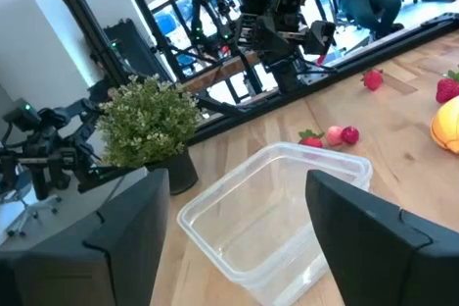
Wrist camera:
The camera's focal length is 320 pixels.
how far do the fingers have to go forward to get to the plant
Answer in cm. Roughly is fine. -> 38 cm.
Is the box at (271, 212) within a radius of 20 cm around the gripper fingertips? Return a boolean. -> False
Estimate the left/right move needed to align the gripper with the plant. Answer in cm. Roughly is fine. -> Left 11 cm.
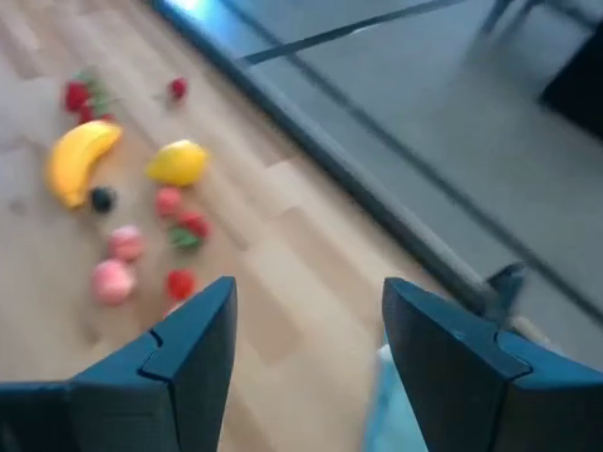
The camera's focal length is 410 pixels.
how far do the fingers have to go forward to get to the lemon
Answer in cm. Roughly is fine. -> 29 cm.
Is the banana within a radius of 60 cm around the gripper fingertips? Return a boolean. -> True
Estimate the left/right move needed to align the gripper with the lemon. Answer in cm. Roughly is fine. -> Left 11 cm.
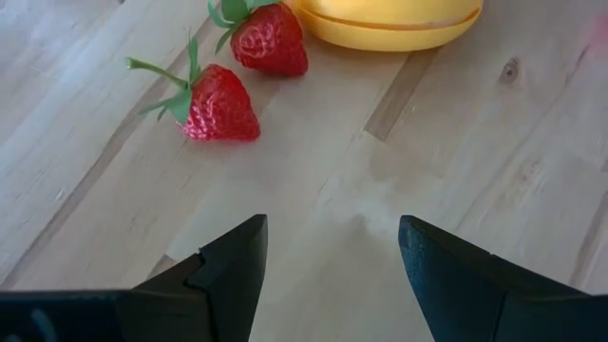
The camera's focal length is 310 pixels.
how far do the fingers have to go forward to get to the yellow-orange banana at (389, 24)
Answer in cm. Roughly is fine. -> 4 cm.
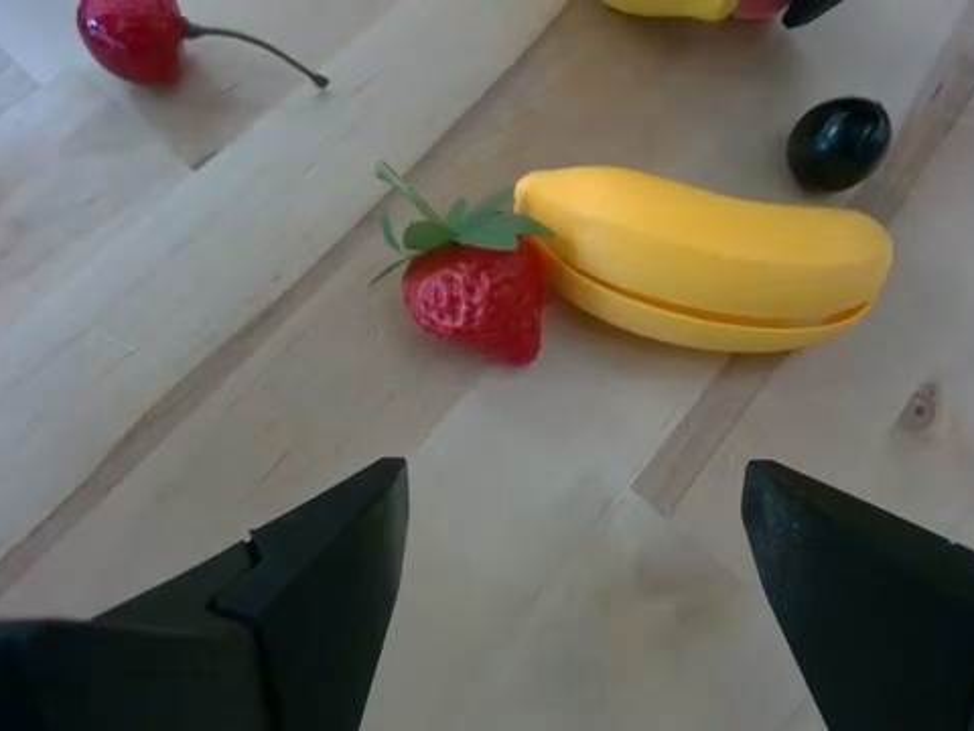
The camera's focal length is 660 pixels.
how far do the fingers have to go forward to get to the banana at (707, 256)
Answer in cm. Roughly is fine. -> 4 cm.
